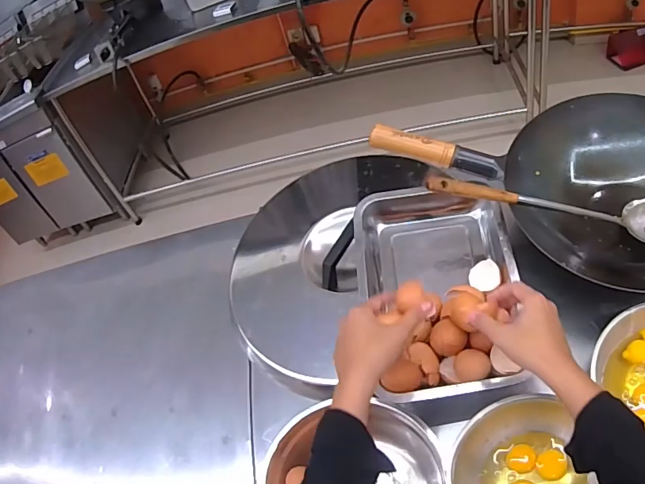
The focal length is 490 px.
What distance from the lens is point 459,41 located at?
238.0 centimetres

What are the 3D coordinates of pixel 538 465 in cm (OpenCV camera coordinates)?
(24.3, 27.7, 50.7)

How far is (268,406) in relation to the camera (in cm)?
69.6

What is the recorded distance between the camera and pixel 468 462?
0.506 m

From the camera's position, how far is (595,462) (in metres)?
0.367

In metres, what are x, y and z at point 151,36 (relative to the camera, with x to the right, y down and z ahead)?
(-0.818, -0.866, 1.952)

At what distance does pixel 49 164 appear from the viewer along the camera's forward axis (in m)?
1.985

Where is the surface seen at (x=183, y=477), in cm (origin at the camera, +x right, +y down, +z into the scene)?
(-23.3, 34.0, 66.1)

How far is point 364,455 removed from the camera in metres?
0.429

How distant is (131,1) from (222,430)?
1.814 m

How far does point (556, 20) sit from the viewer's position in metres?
2.344

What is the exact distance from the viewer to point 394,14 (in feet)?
7.310

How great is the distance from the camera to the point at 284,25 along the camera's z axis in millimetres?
2402

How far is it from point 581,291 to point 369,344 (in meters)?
0.346
